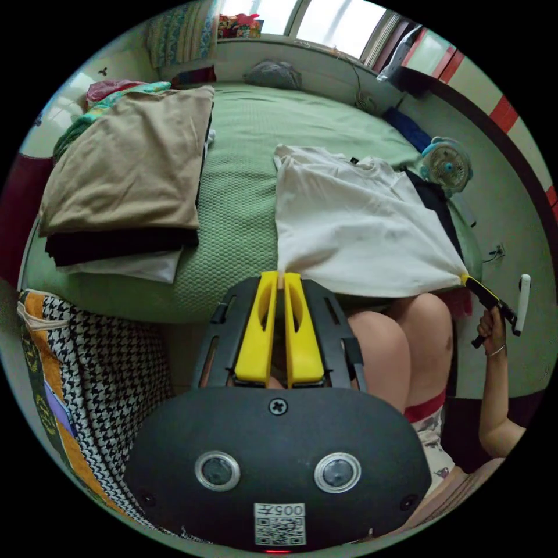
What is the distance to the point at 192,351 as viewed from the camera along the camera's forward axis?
26.51 inches

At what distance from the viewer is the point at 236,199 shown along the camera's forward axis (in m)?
0.308

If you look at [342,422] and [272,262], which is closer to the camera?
[342,422]

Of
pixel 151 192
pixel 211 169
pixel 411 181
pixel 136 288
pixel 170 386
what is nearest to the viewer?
pixel 151 192

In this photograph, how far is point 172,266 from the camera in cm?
24.2

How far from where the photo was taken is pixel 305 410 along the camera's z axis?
0.047m

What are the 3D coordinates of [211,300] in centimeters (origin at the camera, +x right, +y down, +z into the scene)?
(-13.1, 3.0, 28.3)

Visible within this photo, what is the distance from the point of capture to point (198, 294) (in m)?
0.273

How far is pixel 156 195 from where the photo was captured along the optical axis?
190 millimetres

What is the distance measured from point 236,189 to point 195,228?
13.5 cm

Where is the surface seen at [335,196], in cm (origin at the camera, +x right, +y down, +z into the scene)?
(12.4, -20.5, 34.1)

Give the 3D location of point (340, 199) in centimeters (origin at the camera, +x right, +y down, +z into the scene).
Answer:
(13.8, -20.0, 34.3)

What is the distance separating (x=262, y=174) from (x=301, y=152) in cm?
16.8

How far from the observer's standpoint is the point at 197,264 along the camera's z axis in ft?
0.882

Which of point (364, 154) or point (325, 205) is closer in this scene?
point (325, 205)

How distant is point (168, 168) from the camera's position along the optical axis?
192mm

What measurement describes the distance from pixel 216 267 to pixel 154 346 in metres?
0.551

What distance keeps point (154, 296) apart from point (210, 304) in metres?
0.112

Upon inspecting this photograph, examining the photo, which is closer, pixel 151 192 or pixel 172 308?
pixel 151 192

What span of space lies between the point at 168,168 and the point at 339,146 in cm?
58.2

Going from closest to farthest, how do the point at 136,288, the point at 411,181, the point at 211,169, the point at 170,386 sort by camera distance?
the point at 136,288
the point at 211,169
the point at 411,181
the point at 170,386

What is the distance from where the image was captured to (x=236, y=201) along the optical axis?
309 mm

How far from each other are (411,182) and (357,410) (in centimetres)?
76.4
